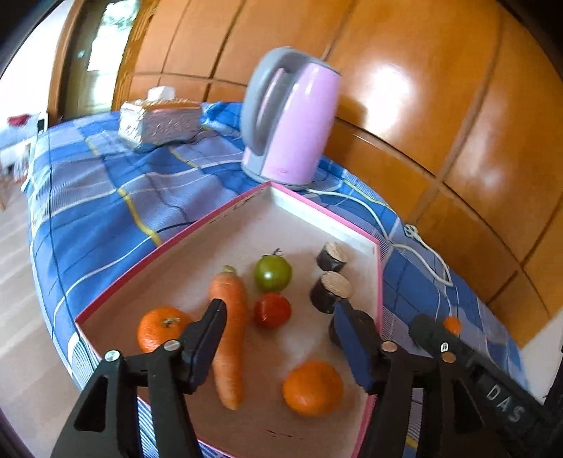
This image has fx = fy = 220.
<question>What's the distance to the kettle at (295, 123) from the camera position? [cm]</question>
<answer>30.8 centimeters</answer>
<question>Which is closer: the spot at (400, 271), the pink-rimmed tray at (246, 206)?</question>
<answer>the pink-rimmed tray at (246, 206)</answer>
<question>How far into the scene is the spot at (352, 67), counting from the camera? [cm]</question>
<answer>38.2 centimeters</answer>
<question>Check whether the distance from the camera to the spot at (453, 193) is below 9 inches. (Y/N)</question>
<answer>N</answer>
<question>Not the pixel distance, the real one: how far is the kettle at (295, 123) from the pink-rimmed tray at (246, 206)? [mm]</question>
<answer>164 millimeters</answer>
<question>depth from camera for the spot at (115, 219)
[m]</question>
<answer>0.184 meters</answer>
